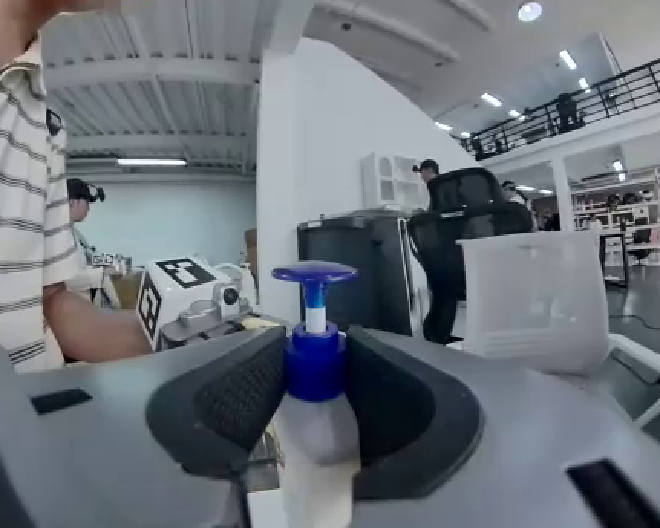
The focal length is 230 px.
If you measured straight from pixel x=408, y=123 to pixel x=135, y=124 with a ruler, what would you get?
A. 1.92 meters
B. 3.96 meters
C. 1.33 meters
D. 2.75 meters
B. 3.96 meters
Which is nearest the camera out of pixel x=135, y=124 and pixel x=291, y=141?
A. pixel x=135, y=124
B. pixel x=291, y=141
B. pixel x=291, y=141
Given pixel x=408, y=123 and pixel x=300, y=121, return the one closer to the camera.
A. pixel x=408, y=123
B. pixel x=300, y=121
B. pixel x=300, y=121
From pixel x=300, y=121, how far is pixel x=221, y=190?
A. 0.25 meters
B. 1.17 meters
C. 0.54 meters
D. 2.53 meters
D. 2.53 meters
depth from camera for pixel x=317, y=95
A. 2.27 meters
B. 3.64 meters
A. 2.27 meters
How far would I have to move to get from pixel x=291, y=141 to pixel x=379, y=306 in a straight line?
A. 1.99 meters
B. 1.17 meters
B. 1.17 meters
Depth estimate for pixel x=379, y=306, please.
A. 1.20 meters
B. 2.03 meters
A. 1.20 meters
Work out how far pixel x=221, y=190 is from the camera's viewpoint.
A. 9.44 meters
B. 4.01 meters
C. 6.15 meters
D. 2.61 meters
B. 4.01 meters
